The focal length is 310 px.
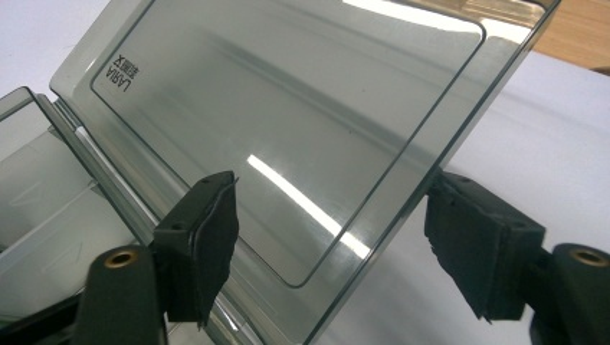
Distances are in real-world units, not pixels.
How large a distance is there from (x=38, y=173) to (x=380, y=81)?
185 millimetres

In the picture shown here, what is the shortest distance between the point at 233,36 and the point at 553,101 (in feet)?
0.666

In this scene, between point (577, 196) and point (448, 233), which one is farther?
point (577, 196)

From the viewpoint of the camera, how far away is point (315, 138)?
0.169m

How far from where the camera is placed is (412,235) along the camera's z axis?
136 millimetres

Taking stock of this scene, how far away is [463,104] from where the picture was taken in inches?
6.49

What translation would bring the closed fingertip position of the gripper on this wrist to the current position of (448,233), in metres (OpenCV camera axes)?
(0.031, 0.010, -0.026)

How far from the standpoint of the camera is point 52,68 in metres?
0.253

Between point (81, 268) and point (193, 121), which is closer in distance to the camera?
point (81, 268)

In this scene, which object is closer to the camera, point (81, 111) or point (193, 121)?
point (193, 121)

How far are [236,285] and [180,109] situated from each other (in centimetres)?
12.1

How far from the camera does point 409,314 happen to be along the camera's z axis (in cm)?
12.0

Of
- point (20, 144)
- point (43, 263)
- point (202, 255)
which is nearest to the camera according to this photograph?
point (202, 255)

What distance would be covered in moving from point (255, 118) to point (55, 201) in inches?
4.53

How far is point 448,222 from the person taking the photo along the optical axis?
0.086 meters

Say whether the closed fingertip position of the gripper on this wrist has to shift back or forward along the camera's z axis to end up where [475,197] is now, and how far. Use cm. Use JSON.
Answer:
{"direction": "back", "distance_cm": 3.4}

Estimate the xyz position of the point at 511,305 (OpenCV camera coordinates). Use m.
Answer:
(0.046, 0.030, 0.069)

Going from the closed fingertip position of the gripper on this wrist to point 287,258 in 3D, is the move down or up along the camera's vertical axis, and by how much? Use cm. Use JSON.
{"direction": "down", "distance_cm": 3.1}

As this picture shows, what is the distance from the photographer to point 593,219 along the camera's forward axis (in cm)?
12.7

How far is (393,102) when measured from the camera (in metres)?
0.173

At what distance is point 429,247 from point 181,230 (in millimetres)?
105

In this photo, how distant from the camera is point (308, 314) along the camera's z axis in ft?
0.409

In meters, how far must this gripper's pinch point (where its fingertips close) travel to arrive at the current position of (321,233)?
0.036

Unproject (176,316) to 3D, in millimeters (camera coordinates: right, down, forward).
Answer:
(-28, 31, 68)

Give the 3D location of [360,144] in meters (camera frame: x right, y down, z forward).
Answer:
(0.029, -0.014, 0.163)

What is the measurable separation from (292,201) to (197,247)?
8.6 cm

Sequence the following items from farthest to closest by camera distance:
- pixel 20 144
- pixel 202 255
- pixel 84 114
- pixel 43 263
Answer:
pixel 84 114, pixel 20 144, pixel 43 263, pixel 202 255
